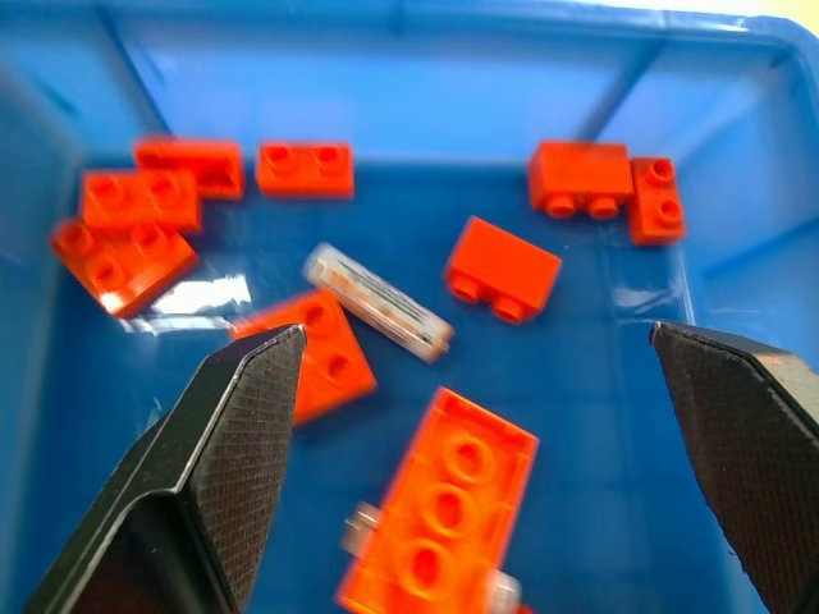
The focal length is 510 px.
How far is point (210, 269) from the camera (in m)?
0.160
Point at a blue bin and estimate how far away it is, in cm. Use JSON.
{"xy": [618, 493], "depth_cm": 15.2}
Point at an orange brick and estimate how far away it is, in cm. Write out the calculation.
Pixel: (437, 546)
Endpoints: (388, 495), (504, 551)
Span in the image = sqrt((504 - 388)^2 + (551 - 495)^2) = 129 px
Real span: about 3.5 cm
Distance from the camera = focal length * real span / span in the image = 510 * 3.5 / 129 = 13.8 cm
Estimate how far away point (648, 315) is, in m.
0.173
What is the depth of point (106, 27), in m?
0.128
